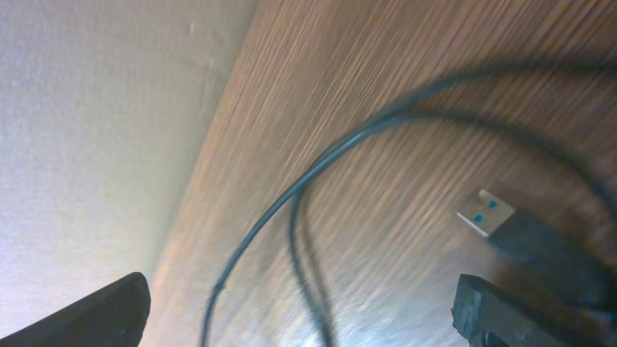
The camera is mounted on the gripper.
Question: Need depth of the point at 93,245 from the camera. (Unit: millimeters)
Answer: 278 millimeters.

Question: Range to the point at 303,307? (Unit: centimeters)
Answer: 16.0 centimeters.

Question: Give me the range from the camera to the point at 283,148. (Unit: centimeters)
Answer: 18.6 centimeters.

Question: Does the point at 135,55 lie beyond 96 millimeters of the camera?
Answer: Yep.

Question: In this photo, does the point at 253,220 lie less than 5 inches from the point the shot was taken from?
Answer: Nope.

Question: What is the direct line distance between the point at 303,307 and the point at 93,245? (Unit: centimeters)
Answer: 21.9 centimeters.

